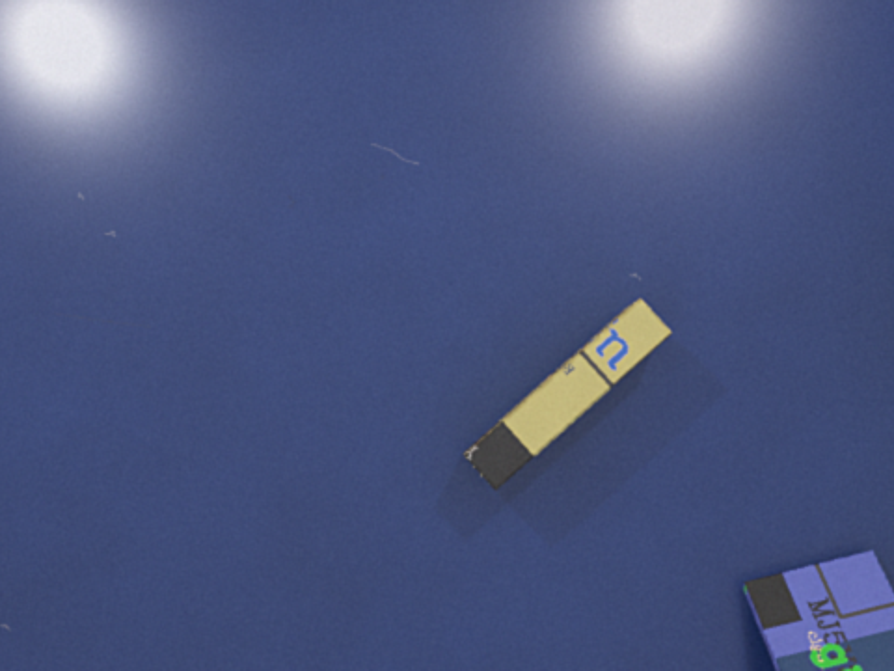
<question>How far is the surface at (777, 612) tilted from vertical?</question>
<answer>58 degrees</answer>
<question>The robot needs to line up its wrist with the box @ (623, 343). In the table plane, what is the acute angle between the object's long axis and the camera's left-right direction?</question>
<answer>42 degrees</answer>
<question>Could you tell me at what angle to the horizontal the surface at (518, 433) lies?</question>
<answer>0 degrees</answer>
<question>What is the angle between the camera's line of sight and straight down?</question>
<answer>5 degrees</answer>
